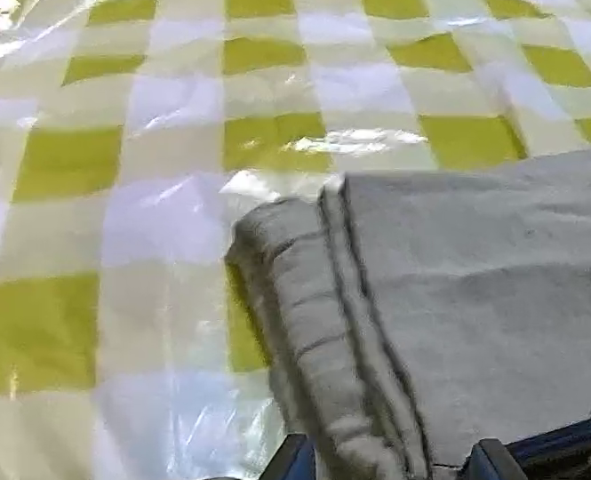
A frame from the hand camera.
Which is closest to the camera between the point at (395,333) and the point at (101,86)?
Answer:
The point at (395,333).
How far is the point at (130,266) from me, looking through this camera?
Answer:
278 mm.
Need the closer of the point at (30,76) and the point at (419,308) to the camera.
Answer:
The point at (419,308).
Straight-line distance, the point at (419,308) to the point at (238,397)?
Answer:
72 mm.
Say the depth of the point at (238,397).
Answer:
233 mm.
I need to know if the point at (379,384) is closer than 500 mm to the camera. Yes or no?
Answer:
Yes.
